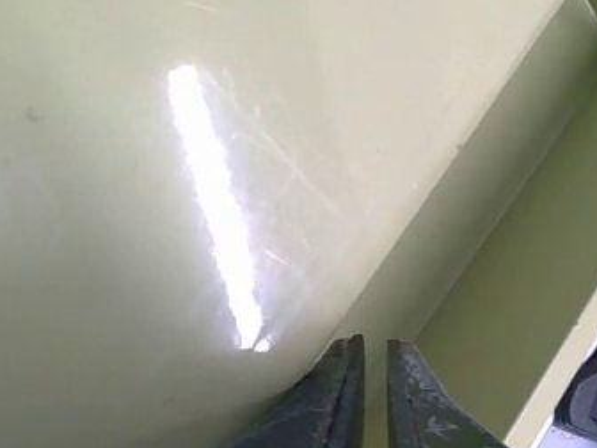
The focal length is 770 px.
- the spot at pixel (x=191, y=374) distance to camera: 11 cm.
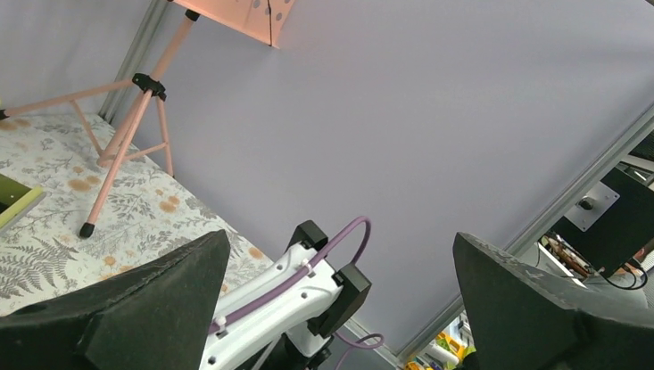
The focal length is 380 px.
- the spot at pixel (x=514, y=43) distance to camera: 77 cm.
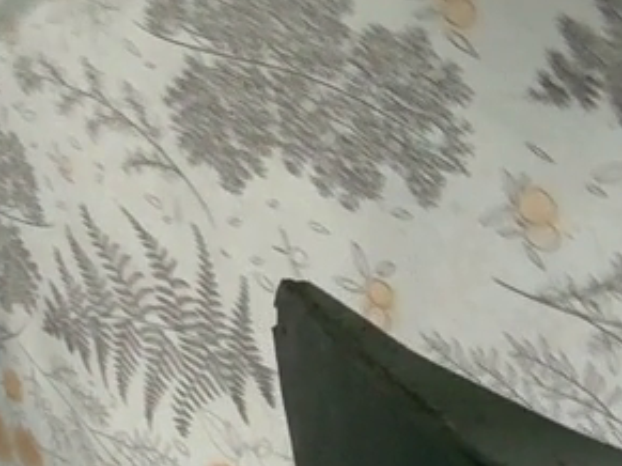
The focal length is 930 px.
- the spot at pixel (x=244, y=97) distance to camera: 30 cm.
